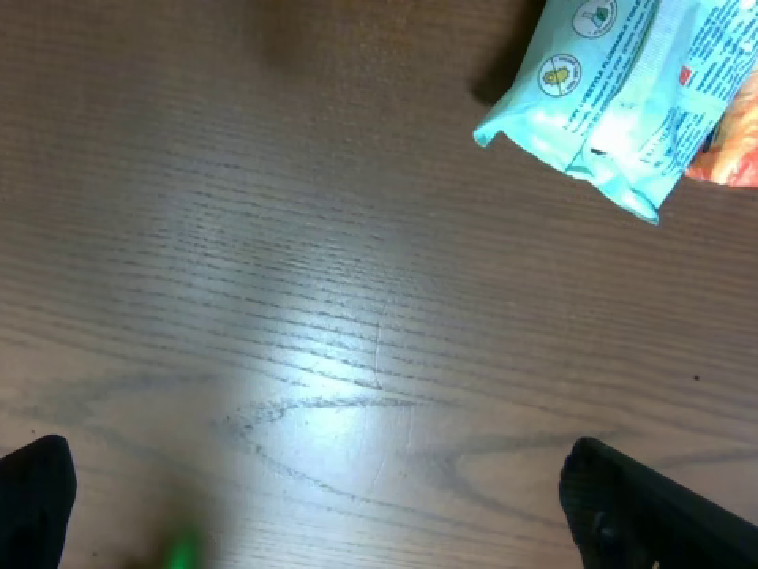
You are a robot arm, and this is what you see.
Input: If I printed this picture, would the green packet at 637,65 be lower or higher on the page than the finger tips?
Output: higher
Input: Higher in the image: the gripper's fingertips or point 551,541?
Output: the gripper's fingertips
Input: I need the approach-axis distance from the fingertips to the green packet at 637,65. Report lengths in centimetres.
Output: about 10.5 cm
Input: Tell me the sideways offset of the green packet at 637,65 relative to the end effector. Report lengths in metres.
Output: 0.104 m to the right
